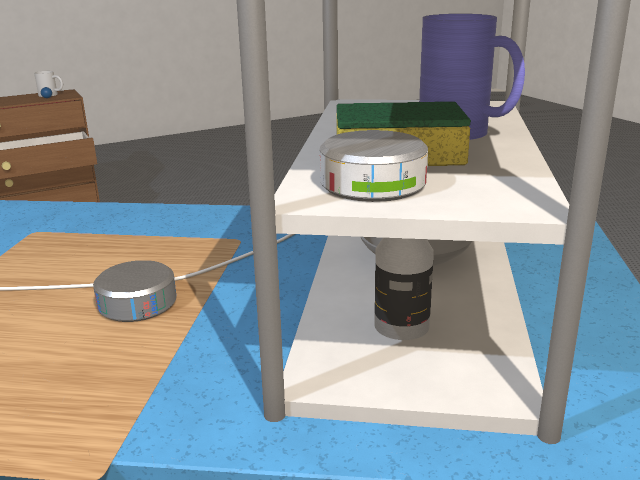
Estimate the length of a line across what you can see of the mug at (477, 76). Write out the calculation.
Physical size ≈ 9.8 cm
Endpoints: (420, 74), (524, 78)
Apparent size = sqrt((524 - 420)^2 + (78 - 74)^2) = 104 px
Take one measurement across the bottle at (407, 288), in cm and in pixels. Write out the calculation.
Physical size ≈ 5.2 cm
Endpoints: (375, 287), (431, 290)
Apparent size = sqrt((431 - 375)^2 + (290 - 287)^2) = 56 px
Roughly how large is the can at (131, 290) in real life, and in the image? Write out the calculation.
Physical size ≈ 8.2 cm
Endpoints: (95, 297), (174, 284)
Apparent size = sqrt((174 - 95)^2 + (297 - 284)^2) = 80 px
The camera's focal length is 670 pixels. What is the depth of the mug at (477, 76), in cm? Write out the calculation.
Depth = focal length * physical size / apparent size = 670 * 9.8 / 104 = 63.1 cm
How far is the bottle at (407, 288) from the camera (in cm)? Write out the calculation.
Depth = focal length * physical size / apparent size = 670 * 5.2 / 56 = 62.2 cm
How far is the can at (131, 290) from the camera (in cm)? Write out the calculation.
Depth = focal length * physical size / apparent size = 670 * 8.2 / 80 = 68.7 cm
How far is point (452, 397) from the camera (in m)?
0.551
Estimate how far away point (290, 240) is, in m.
0.887
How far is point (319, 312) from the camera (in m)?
0.683
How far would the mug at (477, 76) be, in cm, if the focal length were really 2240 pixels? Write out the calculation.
Depth = focal length * physical size / apparent size = 2240 * 9.8 / 104 = 211.1 cm
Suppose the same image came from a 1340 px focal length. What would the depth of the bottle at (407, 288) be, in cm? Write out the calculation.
Depth = focal length * physical size / apparent size = 1340 * 5.2 / 56 = 124.4 cm
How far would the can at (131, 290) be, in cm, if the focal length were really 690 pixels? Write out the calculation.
Depth = focal length * physical size / apparent size = 690 * 8.2 / 80 = 70.7 cm
